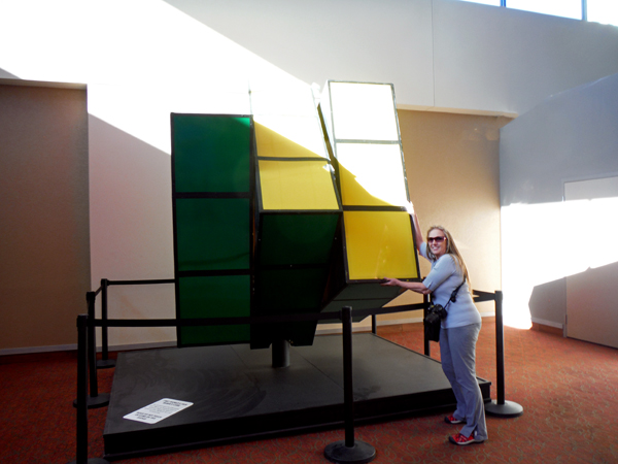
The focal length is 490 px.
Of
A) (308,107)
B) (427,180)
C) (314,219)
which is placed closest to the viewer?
(314,219)

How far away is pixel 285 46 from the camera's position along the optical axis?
728 cm

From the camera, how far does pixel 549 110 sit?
7.57 m

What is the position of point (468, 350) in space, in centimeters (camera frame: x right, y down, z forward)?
(123, 91, 374)

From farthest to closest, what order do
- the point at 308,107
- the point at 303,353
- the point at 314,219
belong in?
the point at 303,353
the point at 308,107
the point at 314,219

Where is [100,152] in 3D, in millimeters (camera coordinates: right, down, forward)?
(-2819, -1079, 6559)

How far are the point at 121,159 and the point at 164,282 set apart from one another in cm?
184

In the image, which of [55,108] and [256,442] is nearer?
[256,442]

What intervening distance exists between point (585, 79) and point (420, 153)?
356 centimetres

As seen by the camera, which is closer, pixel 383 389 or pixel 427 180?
pixel 383 389

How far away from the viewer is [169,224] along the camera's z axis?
6812 millimetres

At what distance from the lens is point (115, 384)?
4.69 metres

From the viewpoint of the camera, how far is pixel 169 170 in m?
6.77

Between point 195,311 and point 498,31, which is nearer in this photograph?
point 195,311

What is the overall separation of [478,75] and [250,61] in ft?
13.0

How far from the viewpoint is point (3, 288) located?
645 centimetres

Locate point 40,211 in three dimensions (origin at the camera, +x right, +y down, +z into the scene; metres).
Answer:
(-3.63, -0.27, 6.57)

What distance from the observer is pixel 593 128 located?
6.79 meters

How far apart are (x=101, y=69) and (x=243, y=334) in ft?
14.0

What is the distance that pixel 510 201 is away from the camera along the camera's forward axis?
332 inches

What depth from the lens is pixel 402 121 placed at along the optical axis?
8125mm

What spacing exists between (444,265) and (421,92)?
4.92m

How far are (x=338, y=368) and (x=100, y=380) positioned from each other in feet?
9.03
